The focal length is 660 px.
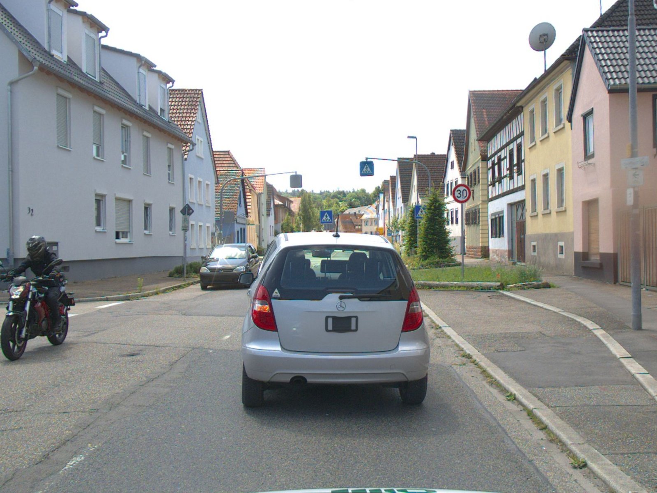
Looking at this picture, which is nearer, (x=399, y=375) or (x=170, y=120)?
(x=399, y=375)

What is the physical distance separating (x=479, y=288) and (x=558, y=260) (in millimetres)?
7109

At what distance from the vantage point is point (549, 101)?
25.5 meters

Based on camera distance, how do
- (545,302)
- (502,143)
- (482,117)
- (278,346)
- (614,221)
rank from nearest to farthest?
(278,346) < (545,302) < (614,221) < (502,143) < (482,117)

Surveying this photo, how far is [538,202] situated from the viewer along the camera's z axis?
27674 millimetres

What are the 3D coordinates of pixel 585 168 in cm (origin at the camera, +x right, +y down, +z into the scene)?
(810, -233, 2065)

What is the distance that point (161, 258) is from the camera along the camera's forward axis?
32048 mm

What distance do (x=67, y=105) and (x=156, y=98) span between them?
10.0 m

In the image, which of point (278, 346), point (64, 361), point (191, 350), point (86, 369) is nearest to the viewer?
point (278, 346)

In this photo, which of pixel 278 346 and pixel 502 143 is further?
pixel 502 143

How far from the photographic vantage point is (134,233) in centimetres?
2843

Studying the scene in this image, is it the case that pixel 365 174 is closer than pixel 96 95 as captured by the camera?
No

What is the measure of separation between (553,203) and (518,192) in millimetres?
6359

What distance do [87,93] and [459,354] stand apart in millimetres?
18977

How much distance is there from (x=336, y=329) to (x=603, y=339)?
5.44 metres

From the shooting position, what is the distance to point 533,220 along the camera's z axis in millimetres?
28629

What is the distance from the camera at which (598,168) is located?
19.4 meters

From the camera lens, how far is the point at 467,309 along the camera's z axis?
47.5 ft

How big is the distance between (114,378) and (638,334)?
7.10 m

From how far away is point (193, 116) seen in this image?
38.5m

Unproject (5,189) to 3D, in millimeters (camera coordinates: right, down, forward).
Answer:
(-9518, -1612, 19872)

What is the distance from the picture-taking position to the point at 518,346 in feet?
30.9

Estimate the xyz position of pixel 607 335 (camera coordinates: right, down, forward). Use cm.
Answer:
(409, 125, 962)
